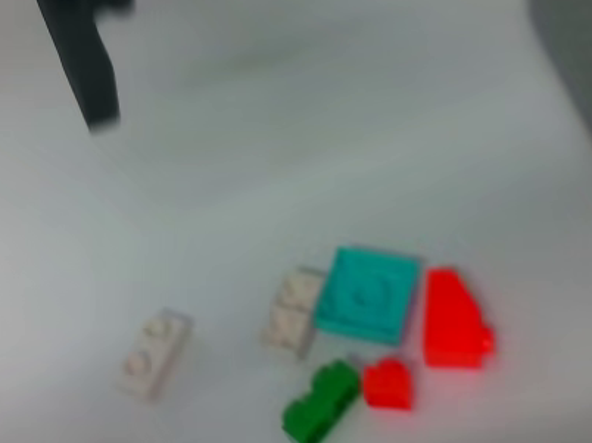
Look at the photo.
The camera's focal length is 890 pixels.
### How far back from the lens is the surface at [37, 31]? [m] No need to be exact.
0.45 m.

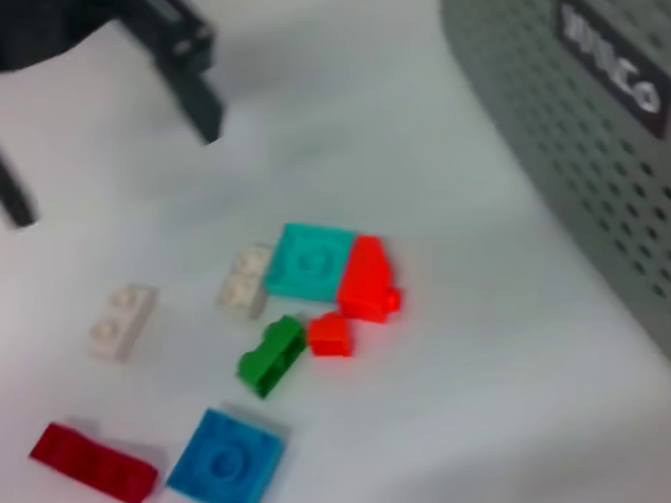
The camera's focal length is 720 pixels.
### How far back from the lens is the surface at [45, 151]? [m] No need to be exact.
0.37 m.

